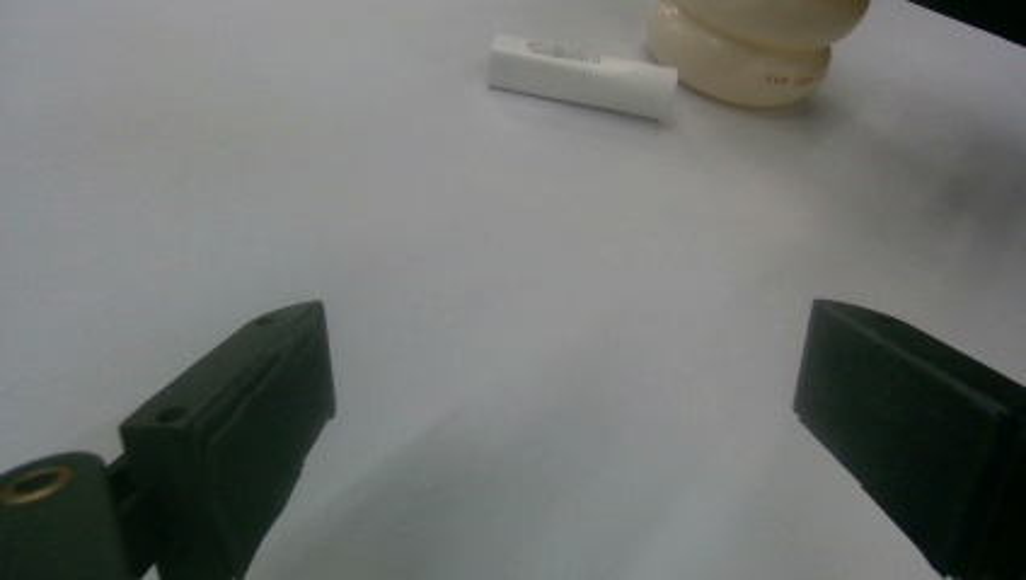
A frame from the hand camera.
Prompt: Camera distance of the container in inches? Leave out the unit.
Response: 10.2

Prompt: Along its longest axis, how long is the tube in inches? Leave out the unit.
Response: 3.5

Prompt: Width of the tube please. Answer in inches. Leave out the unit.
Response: 0.9

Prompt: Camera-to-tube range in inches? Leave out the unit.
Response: 9.6

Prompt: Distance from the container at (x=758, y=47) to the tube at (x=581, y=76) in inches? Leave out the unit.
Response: 3.6

